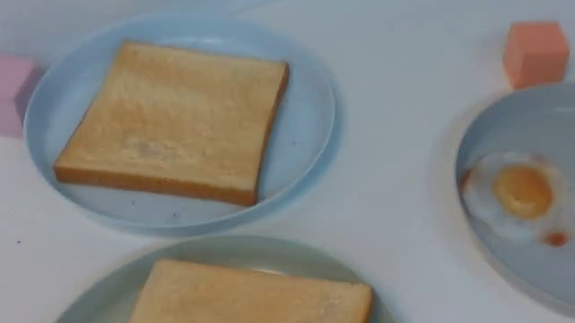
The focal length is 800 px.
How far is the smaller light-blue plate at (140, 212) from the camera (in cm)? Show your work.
Physical size ≈ 18.8 cm
Edge pixels: (25, 126), (336, 126)
Size in the image = 336 - 25 = 311 px
Distance = focal length × physical size / size in the image = 800 × 18.8 / 311 = 48.4 cm
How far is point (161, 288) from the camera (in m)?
0.396
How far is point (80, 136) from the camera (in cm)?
48.0
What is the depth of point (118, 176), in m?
0.469
